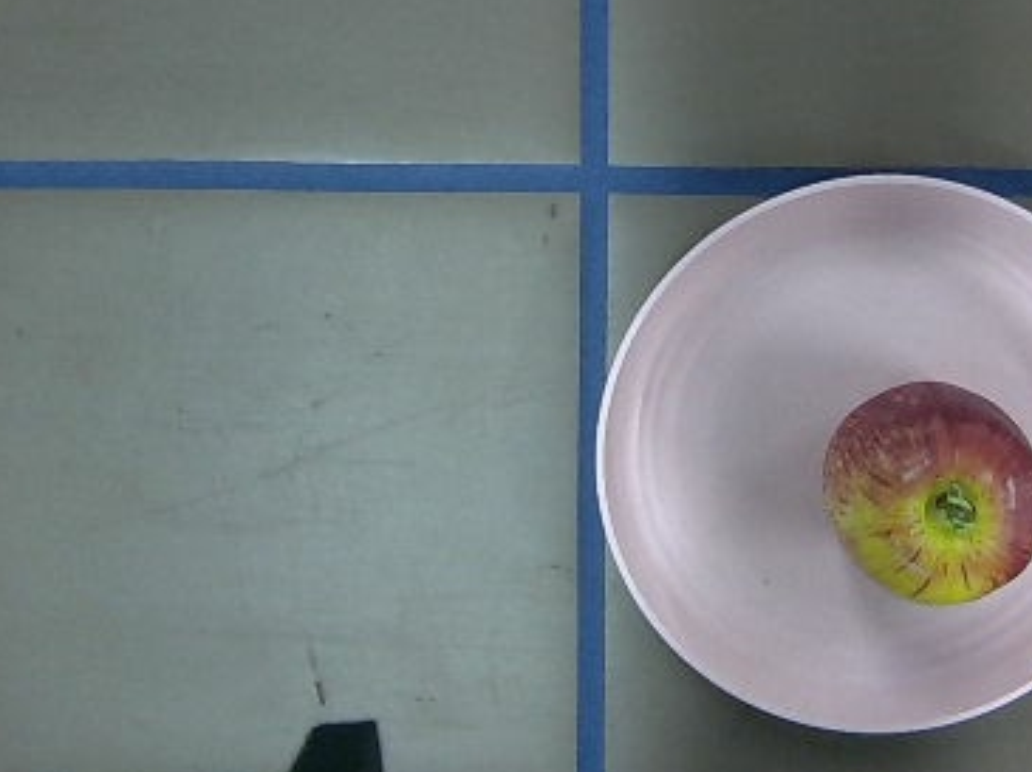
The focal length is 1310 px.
(1) How wide is the red apple, for grasping purposes (mm)? Digits only.
Solution: 67
(2) Give an estimate of the distance between the pink plate near (849, 287) and the red apple near (931, 476). (in mm) Digits only.
Solution: 85
(3) Along the viewing direction, how far away is the pink plate (mm)? Digits only.
Solution: 470
